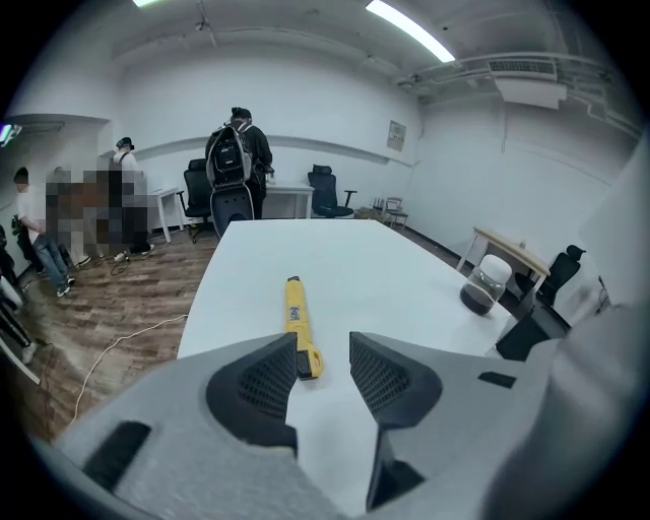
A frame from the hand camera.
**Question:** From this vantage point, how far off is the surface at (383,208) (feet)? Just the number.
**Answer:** 9.9

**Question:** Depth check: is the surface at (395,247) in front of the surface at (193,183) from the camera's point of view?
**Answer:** yes

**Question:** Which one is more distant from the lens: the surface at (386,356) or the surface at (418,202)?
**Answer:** surface at (418,202)

